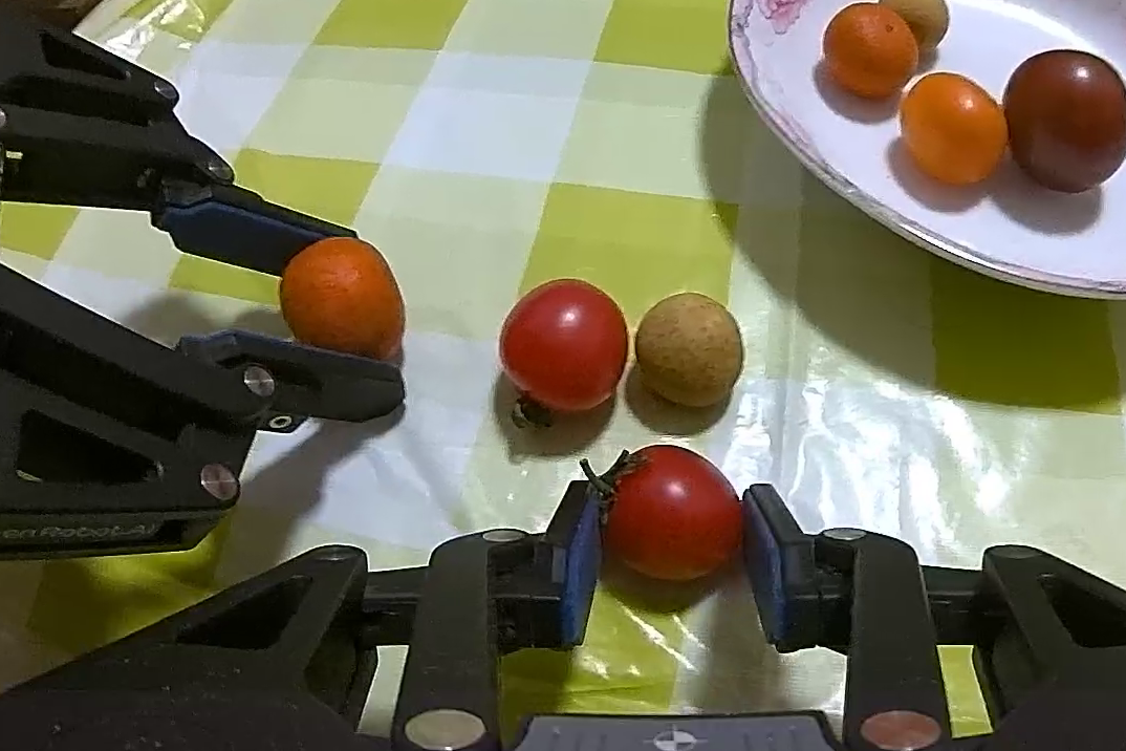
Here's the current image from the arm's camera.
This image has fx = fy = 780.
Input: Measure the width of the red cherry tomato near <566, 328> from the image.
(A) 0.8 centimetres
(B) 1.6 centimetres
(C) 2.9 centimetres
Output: (C)
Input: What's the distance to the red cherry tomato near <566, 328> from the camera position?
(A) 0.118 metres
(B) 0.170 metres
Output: (B)
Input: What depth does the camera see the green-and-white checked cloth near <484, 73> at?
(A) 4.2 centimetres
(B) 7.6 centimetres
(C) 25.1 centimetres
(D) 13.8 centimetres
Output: (C)
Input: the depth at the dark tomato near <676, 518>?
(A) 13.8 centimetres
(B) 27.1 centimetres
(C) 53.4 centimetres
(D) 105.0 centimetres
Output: (A)
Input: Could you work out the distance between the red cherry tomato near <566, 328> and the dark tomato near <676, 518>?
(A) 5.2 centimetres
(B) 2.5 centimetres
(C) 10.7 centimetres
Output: (A)
